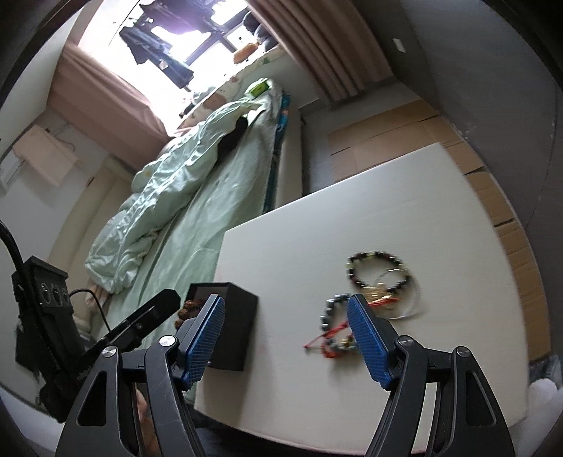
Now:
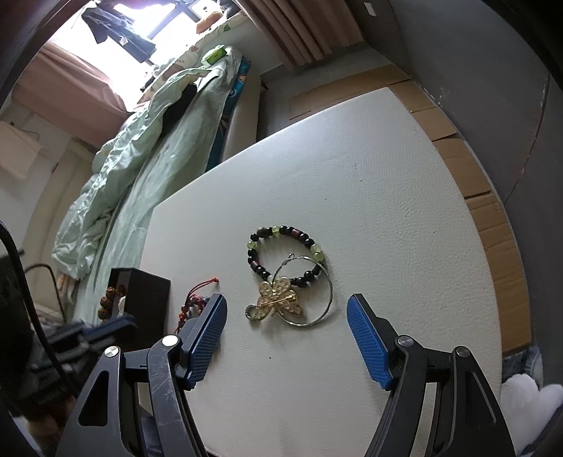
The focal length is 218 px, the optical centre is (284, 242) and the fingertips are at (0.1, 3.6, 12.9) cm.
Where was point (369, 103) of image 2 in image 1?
[427, 157]
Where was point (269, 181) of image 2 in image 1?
[356, 216]
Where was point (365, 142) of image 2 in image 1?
[427, 189]
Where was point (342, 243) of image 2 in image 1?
[420, 262]
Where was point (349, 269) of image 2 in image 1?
[424, 285]
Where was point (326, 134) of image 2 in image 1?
[396, 181]
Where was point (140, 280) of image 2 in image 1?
[235, 295]
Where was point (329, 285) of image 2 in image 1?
[413, 292]
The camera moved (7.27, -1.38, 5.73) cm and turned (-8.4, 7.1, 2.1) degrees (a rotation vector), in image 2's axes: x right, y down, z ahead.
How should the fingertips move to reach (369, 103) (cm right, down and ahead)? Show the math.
Match in image 1: (427, 157)
Lens distortion: too large to triangulate
Depth ≈ 17.8 cm
Right of the camera ≈ 8.8 cm
Down from the camera ≈ -14.3 cm
From the fingertips = (right, down, depth) - fingertips = (8.8, -14.3, 17.8) - (0.1, 3.6, 12.9) = (8.7, -17.9, 4.9) cm
Would the fingertips close on that exact spot? no
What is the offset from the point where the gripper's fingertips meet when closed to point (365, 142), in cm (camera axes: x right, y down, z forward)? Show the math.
Match in image 1: (427, 189)
Lens distortion: too large to triangulate
Depth ≈ 16.6 cm
Right of the camera ≈ 7.0 cm
Down from the camera ≈ -8.7 cm
From the fingertips = (right, down, depth) - fingertips = (7.0, -8.7, 16.6) - (0.1, 3.6, 12.9) = (6.9, -12.3, 3.7) cm
Would the fingertips close on that exact spot? no
